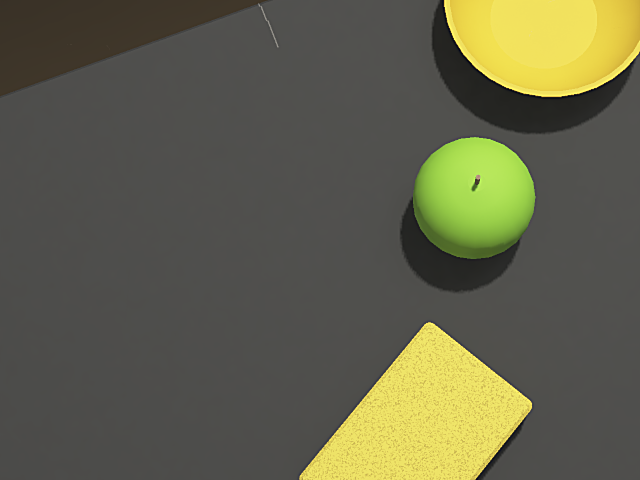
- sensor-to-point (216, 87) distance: 31.8in.
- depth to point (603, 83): 30.0in.
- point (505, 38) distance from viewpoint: 31.6in.
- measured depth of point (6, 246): 31.1in.
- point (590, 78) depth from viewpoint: 30.6in.
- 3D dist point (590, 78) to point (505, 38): 2.2in.
